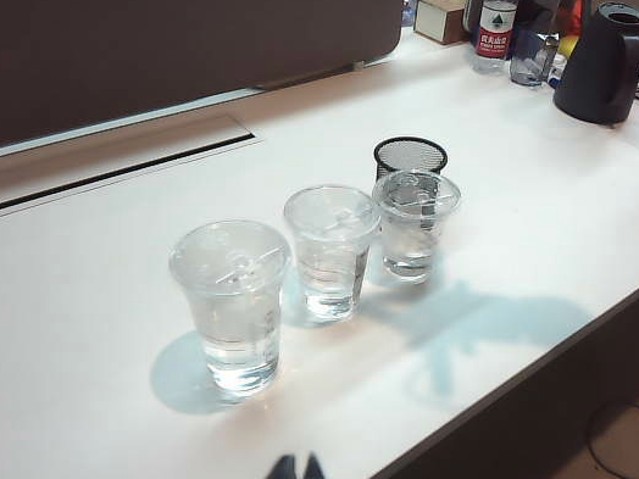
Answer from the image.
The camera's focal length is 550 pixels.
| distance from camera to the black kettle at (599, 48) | 915mm |
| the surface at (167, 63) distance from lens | 899mm |
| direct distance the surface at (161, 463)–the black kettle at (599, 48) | 905mm |
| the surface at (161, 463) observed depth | 465mm |
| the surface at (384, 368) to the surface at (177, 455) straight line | 205mm |
